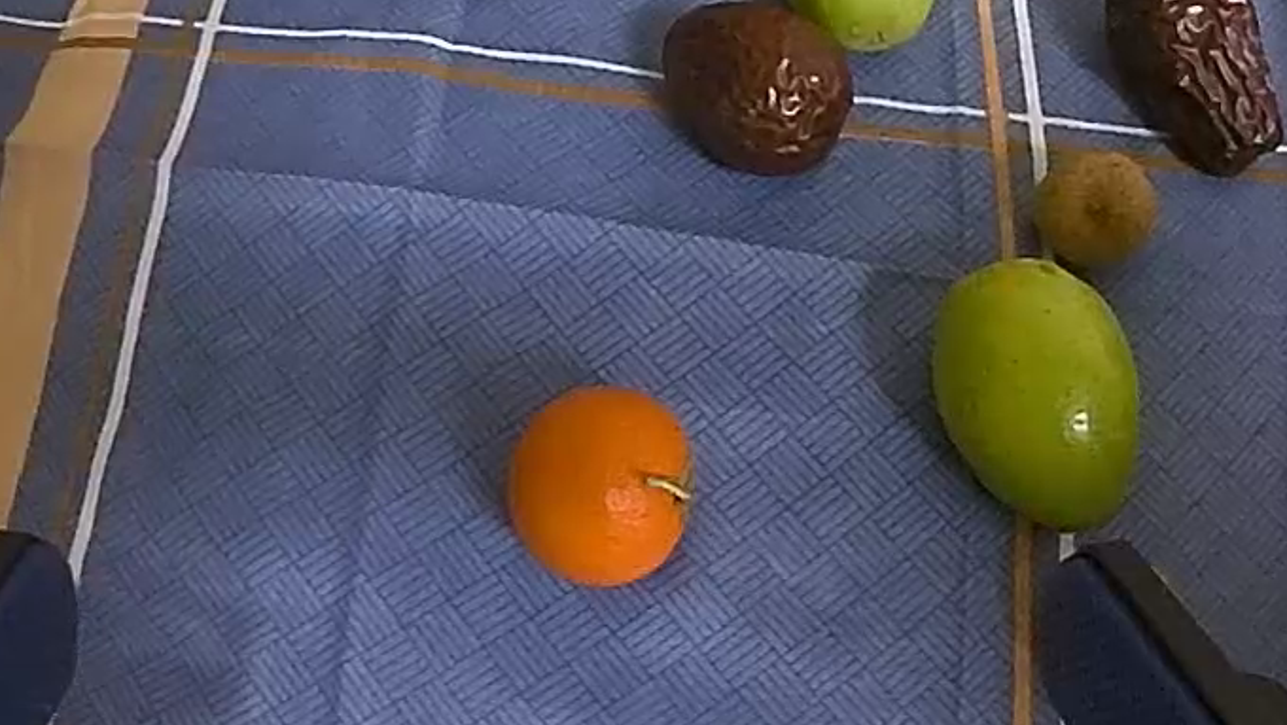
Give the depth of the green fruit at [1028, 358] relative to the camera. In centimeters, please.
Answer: 19.4 centimeters from the camera.
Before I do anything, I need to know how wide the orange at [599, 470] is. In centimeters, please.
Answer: Something like 3.1 centimeters.
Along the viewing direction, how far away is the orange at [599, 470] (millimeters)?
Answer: It's about 194 millimeters away.
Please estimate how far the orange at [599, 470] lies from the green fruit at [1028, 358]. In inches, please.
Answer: Around 3.1 inches.
